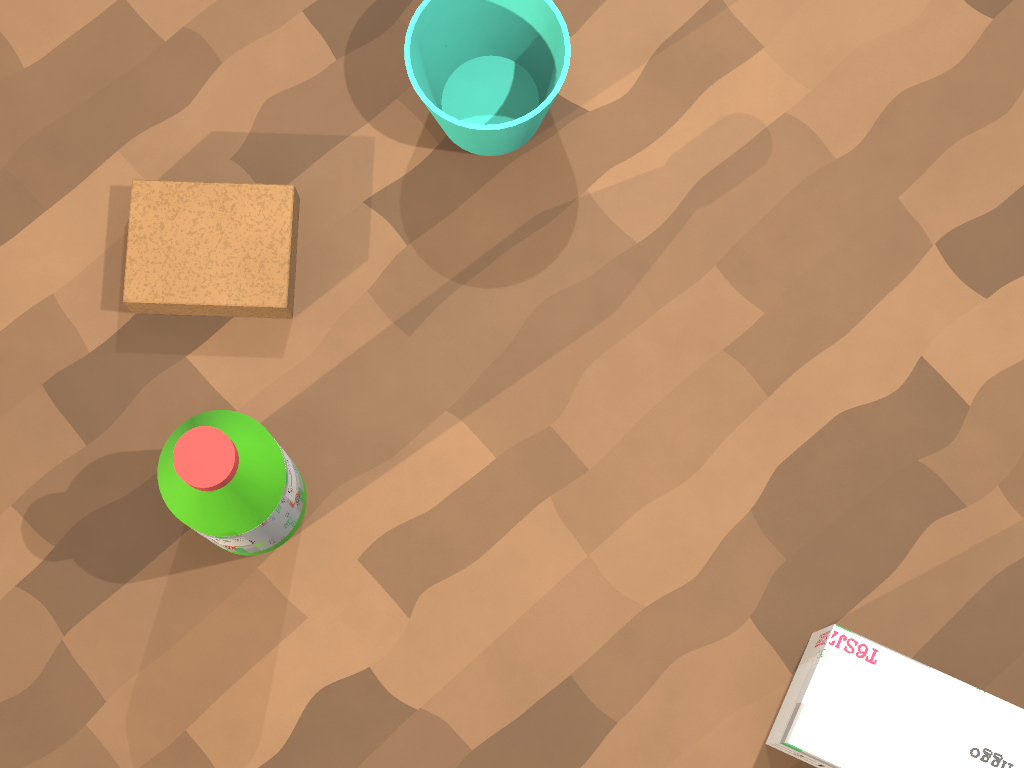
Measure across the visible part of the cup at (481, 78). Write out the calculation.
Real span ≈ 8.4 cm
Opposite edges: (409, 78), (564, 78)
Span in pixels = 564 − 409 = 155 px
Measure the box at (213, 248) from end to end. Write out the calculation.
Real span ≈ 9.5 cm
Opposite edges: (127, 246), (296, 251)
Span in pixels = √((296 − 127)² + (251 − 246)²) = 169 px
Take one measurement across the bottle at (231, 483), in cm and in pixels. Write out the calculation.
Real span ≈ 6.1 cm
Opposite edges: (189, 526), (275, 440)
Span in pixels = √((275 − 189)² + (526 − 440)²) = 122 px
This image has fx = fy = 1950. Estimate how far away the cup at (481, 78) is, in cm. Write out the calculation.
Distance = focal length × real span ÷ span in pixels = 1950 × 8.4 ÷ 155 = 105.7 cm
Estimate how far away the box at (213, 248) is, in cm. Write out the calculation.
Distance = focal length × real span ÷ span in pixels = 1950 × 9.5 ÷ 169 = 109.6 cm
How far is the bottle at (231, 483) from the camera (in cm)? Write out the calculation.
Distance = focal length × real span ÷ span in pixels = 1950 × 6.1 ÷ 122 = 97.5 cm
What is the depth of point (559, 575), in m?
1.083
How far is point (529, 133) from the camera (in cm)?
109.6
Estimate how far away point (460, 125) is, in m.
1.038
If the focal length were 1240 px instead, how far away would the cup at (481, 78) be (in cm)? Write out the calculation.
Distance = focal length × real span ÷ span in pixels = 1240 × 8.4 ÷ 155 = 67.2 cm
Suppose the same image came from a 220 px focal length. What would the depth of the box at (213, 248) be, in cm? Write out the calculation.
Distance = focal length × real span ÷ span in pixels = 220 × 9.5 ÷ 169 = 12.4 cm
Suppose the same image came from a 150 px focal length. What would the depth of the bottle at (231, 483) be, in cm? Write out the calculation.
Distance = focal length × real span ÷ span in pixels = 150 × 6.1 ÷ 122 = 7.5 cm
